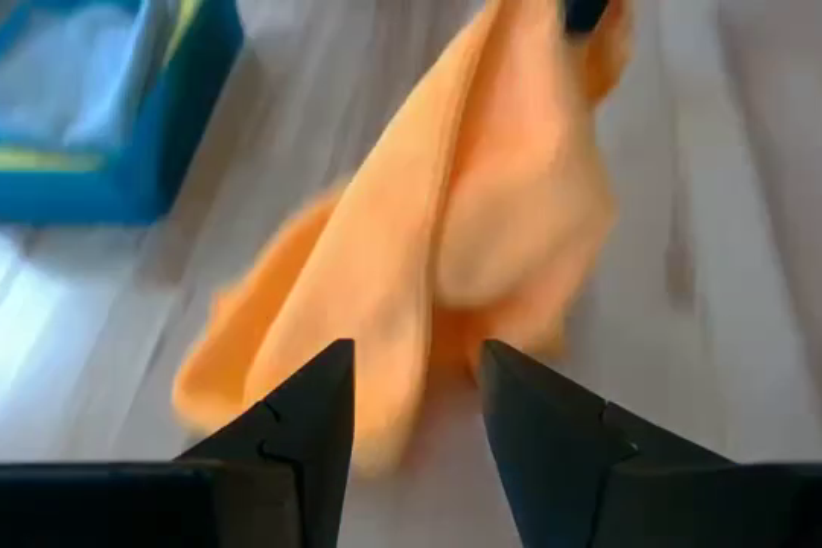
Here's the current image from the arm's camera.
> The light blue towel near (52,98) is on the left or the right of the end effector?
left
> Along the gripper's forward direction, how far do the fingertips have left to the light blue towel?
0.28 m
> What's the tool-frame vertical offset between the gripper's line and the light blue towel?
up 0.06 m
